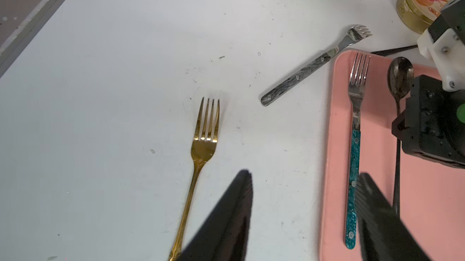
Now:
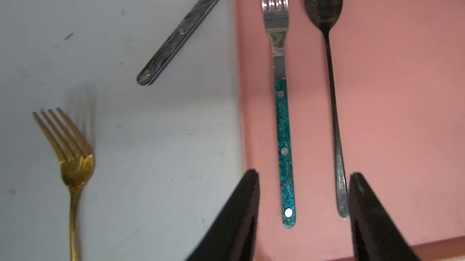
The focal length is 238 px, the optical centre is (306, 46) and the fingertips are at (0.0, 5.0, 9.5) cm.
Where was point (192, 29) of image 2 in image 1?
[303, 78]
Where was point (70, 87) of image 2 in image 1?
[213, 89]
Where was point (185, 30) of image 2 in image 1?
[300, 77]
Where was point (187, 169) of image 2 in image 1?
[278, 176]
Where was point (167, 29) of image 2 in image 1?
[285, 73]
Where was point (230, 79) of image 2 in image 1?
[320, 121]
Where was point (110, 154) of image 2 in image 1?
[227, 146]
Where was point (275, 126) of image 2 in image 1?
[347, 163]
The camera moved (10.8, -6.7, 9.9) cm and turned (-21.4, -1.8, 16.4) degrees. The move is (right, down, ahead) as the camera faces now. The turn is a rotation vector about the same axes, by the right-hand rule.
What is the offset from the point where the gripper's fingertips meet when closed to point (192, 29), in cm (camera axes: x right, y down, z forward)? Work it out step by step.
Same point in image 1: (303, 78)
Lens distortion: small
Corrected for the turn = (303, 78) rotated by (21.4, 1.8, -16.4) degrees = (307, -13)
Disparity in x = 307 − 192 = 115 px
Pixels from centre = 307 − 306 = 1 px
Depth = (focal length × move right − pixels from centre × move ahead) / disparity = (238 × 10.8 − 1 × 9.9) / 115 = (2570.4 − 9.9) / 115 = 2560.5 / 115 = 22.3 cm
Right of the camera = (x − centre x) × depth / focal length = (192 − 306) × 22.3 / 238 = -10.7 cm
Down from the camera = (y − centre y) × depth / focal length = (29 − 46) × 22.3 / 238 = -1.6 cm
From the fingertips = (right, down, depth) − fingertips = (-10.7, -1.6, 22.3) − (0.0, 5.0, 9.5) = (-10.7, -6.6, 12.8) cm
Between the fingers? no
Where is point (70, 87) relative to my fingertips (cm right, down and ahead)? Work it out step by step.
Same point in image 1: (213, 89)
Lens distortion: small
Corrected for the turn = (213, 89) rotated by (21.4, 1.8, -16.4) degrees = (226, 23)
Disparity in x = 226 − 70 = 156 px
Pixels from centre = 226 − 306 = -80 px
Depth = (focal length × move right − pixels from centre × move ahead) / disparity = (238 × 10.8 − (-80) × 9.9) / 156 = (2570.4 − (-792)) / 156 = 3362.4 / 156 = 21.6 cm
Right of the camera ≈ -21.5 cm
Down from the camera ≈ 3.4 cm
From the fingertips = (right, down, depth) − fingertips = (-21.5, 3.4, 21.6) − (0.0, 5.0, 9.5) = (-21.5, -1.6, 12.1) cm
Between the fingers? no
